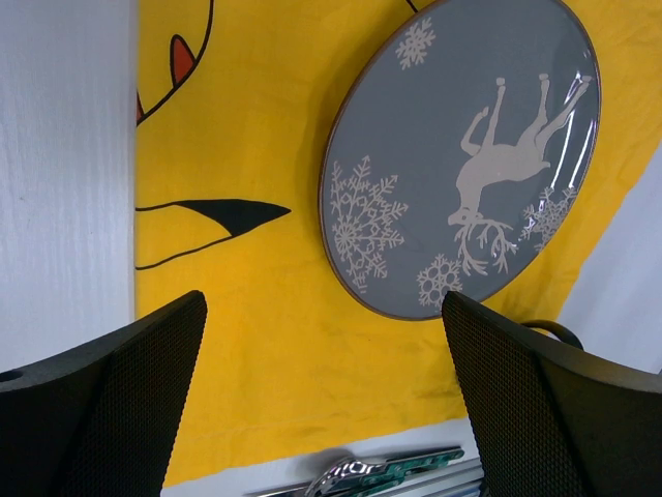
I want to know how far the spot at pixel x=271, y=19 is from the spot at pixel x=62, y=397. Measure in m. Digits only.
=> 0.177
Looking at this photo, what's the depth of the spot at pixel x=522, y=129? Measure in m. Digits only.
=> 0.270
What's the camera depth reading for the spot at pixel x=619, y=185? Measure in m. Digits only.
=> 0.342
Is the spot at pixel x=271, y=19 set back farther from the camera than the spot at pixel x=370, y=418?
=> no
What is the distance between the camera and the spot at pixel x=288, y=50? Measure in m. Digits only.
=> 0.194
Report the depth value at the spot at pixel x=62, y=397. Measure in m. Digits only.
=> 0.069
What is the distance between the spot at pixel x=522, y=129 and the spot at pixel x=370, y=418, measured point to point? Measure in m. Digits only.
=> 0.264
